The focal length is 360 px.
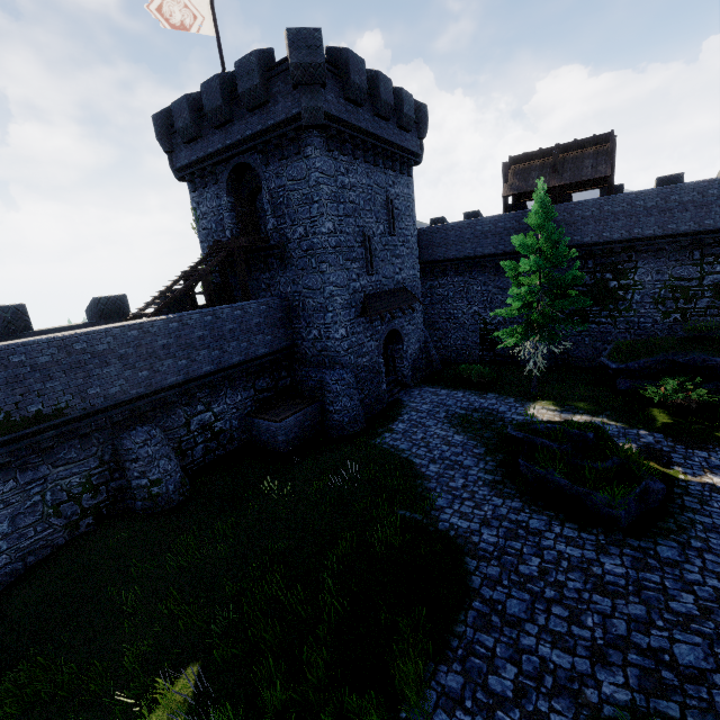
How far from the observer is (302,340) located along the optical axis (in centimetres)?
1902

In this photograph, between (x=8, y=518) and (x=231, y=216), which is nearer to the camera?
(x=8, y=518)

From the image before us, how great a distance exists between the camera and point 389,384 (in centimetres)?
2311

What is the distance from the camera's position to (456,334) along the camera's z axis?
29.0 m

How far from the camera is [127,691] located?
23.9ft

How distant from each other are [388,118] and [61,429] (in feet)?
65.1

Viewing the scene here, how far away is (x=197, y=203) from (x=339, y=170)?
9.24 m

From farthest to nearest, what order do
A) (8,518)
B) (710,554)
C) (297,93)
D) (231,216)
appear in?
(231,216) > (297,93) > (8,518) > (710,554)

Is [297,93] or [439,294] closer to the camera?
[297,93]

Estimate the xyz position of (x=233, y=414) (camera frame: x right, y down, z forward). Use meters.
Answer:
(-5.95, 2.57, 16.94)

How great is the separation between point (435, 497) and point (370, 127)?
17.4 m

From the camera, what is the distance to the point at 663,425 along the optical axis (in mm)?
14688

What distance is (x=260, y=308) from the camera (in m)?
17.3

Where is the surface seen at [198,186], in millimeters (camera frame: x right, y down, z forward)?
(-9102, -9800, 20297)

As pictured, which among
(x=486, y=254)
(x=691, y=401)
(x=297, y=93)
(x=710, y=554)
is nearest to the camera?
(x=710, y=554)

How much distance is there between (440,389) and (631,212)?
1496cm

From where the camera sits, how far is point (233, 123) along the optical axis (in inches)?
672

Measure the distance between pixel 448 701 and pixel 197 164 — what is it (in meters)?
23.4

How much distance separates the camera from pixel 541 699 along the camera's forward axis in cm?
620

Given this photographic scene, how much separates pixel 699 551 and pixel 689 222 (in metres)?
19.2

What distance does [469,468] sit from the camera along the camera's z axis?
13391mm

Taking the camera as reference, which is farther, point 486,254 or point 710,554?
point 486,254

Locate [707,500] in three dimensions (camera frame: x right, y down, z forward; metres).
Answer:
(9.96, 4.02, 10.33)
